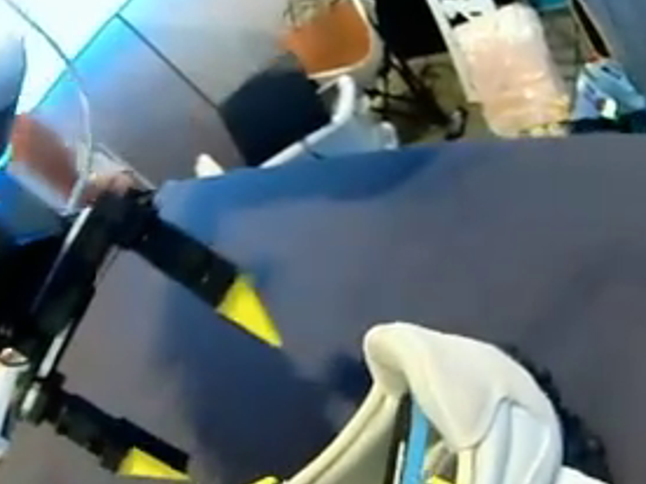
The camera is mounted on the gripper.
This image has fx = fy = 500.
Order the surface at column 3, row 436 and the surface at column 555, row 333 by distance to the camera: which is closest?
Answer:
The surface at column 555, row 333.
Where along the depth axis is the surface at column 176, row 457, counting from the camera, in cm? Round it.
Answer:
25 cm.
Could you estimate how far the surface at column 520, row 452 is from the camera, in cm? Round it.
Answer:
14 cm.
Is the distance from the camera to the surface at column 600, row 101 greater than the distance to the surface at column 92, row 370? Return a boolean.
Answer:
True
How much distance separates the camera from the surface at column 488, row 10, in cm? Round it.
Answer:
152 cm.
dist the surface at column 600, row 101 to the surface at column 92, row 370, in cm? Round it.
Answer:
108 cm.
